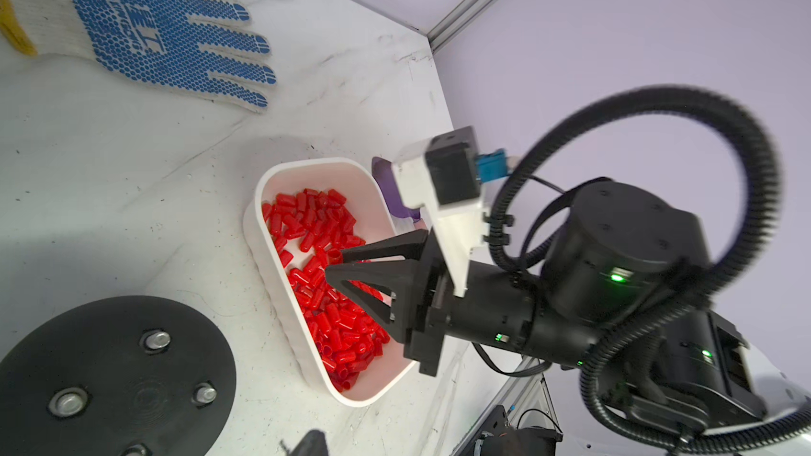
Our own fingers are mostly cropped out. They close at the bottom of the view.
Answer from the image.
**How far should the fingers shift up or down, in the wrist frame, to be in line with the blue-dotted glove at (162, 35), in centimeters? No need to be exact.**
Nudge it 13 centimetres up.

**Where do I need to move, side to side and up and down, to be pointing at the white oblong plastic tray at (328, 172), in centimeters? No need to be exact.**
It needs 11 centimetres to the left and 1 centimetre up.

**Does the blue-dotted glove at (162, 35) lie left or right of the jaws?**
Should be left.

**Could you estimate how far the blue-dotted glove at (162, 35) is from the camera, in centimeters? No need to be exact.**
That's 32 centimetres.

